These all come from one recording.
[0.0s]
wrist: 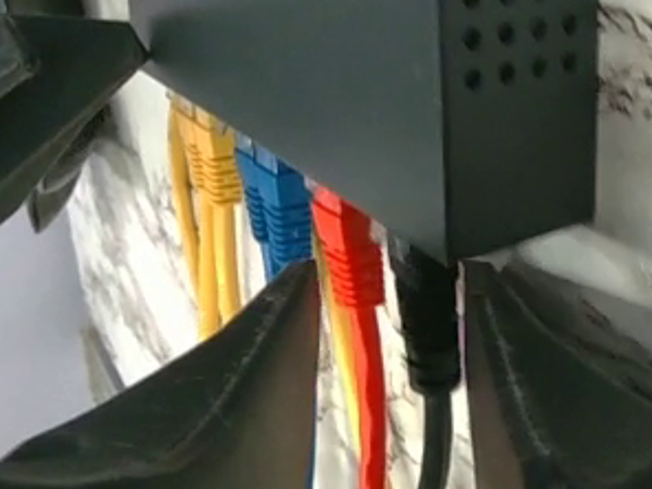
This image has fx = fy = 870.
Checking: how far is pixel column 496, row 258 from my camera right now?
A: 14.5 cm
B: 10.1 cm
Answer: A
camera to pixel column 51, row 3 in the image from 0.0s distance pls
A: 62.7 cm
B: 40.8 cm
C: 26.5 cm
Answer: B
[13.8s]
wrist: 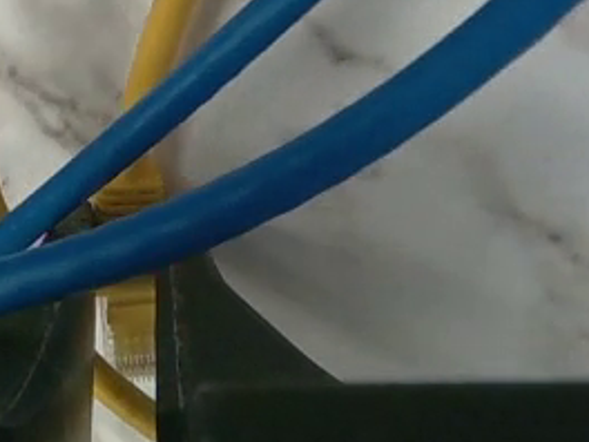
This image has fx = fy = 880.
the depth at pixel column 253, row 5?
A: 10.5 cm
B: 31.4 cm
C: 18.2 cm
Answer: A
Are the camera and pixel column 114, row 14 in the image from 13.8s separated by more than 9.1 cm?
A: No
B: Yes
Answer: B
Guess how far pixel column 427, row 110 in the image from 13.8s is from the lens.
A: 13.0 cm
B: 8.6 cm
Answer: B
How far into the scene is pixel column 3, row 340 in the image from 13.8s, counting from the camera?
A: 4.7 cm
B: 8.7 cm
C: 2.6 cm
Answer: B
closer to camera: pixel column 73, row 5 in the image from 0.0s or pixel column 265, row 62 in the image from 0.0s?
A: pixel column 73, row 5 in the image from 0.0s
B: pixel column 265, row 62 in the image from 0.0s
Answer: B
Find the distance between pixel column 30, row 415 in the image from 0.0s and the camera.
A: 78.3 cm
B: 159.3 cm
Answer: A
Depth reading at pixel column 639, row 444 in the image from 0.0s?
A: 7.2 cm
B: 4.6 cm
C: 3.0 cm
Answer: A
